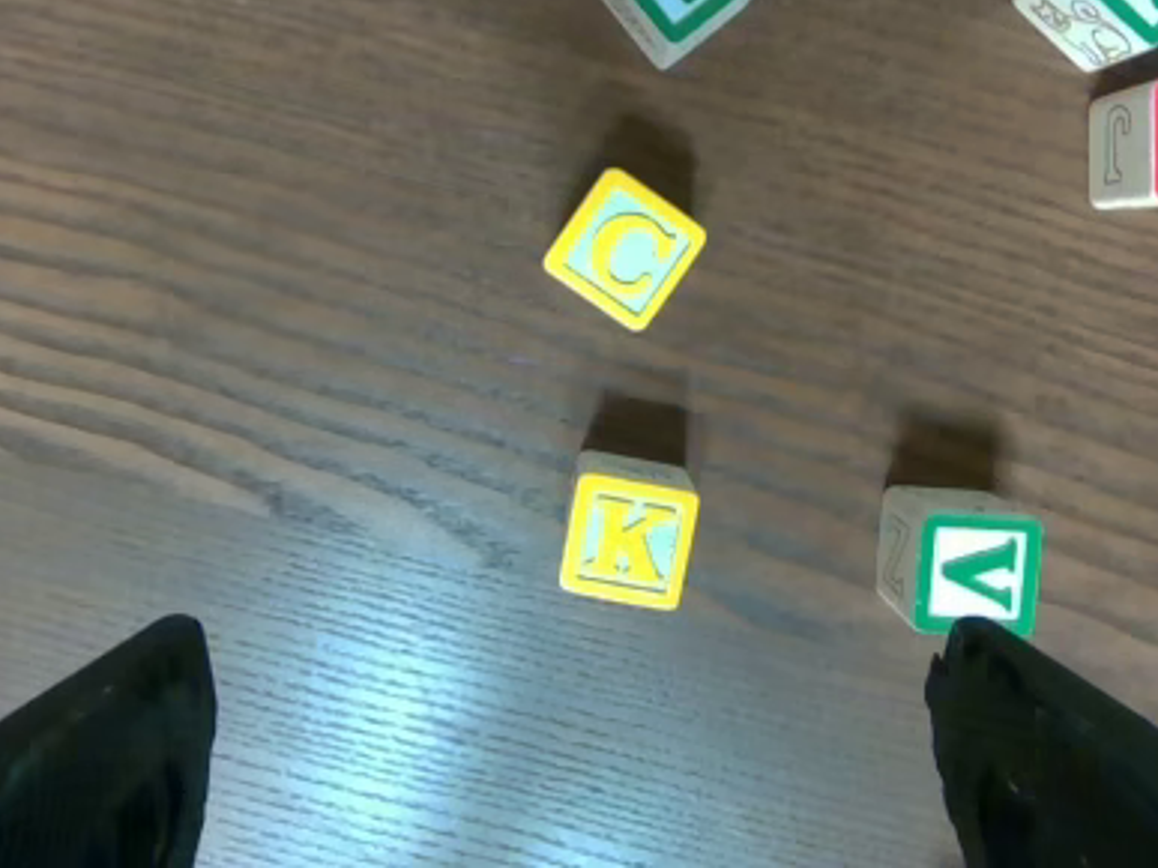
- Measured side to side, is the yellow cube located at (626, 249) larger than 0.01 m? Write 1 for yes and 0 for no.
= 1
